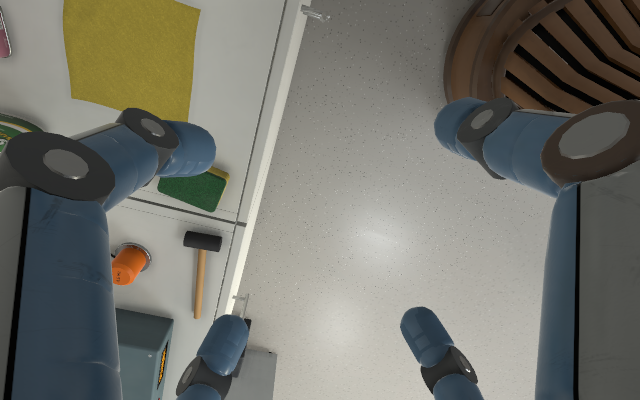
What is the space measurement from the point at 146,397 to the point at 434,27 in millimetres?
1339

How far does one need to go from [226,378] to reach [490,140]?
163 millimetres

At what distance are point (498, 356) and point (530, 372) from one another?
0.267 m

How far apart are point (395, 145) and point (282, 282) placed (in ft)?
2.787

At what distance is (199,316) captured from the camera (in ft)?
2.249

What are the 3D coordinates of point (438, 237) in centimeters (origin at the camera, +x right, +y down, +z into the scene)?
(54.7, 17.3, 158.2)

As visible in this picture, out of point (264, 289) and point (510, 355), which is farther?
point (510, 355)

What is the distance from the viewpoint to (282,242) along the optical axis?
5.176ft

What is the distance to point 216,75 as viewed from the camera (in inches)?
19.39

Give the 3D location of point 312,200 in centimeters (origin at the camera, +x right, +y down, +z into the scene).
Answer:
(-3.2, 0.2, 148.3)

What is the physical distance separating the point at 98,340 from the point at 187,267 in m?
0.634

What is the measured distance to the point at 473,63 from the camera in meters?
1.007

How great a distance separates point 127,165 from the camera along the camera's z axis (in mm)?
95

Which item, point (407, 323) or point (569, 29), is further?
point (569, 29)

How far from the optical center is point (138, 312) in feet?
2.243

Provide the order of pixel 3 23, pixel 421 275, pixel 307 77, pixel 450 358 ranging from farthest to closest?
1. pixel 421 275
2. pixel 307 77
3. pixel 3 23
4. pixel 450 358

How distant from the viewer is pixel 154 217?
59.5cm

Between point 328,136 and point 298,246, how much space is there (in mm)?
539

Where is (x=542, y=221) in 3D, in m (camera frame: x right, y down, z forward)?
(1.010, 0.098, 1.554)

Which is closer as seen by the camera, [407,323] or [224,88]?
[407,323]

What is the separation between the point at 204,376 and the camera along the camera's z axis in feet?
0.547

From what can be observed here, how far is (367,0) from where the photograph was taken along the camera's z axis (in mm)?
1148

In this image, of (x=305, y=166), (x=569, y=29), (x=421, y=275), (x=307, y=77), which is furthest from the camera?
(x=421, y=275)
